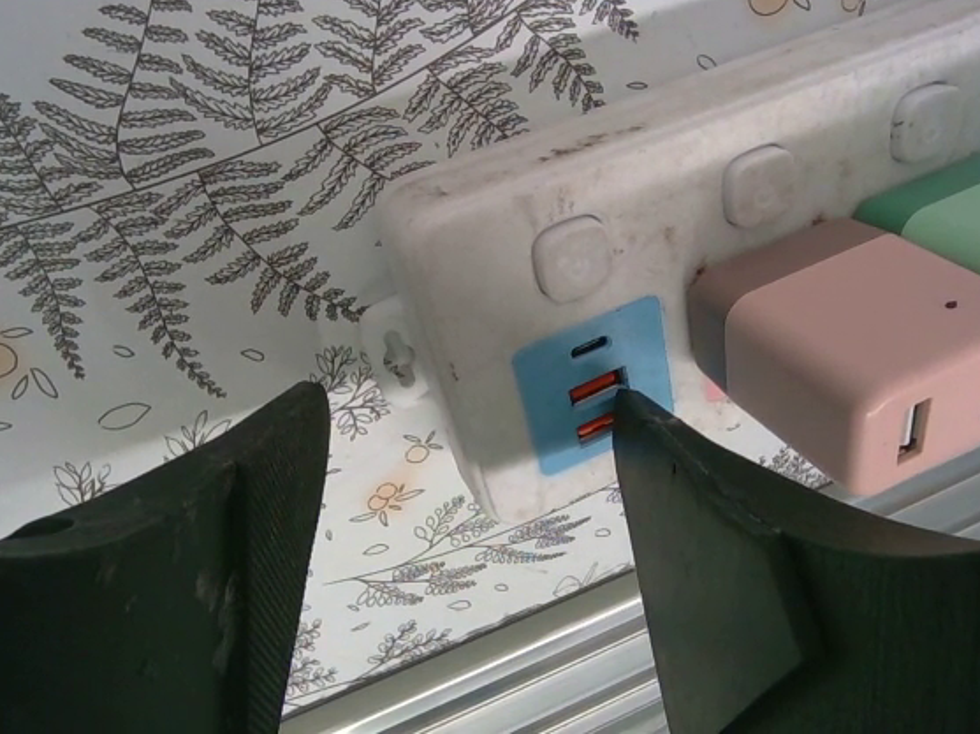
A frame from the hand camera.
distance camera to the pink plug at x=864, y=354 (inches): 4.3
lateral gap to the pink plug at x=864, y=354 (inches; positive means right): 2.5
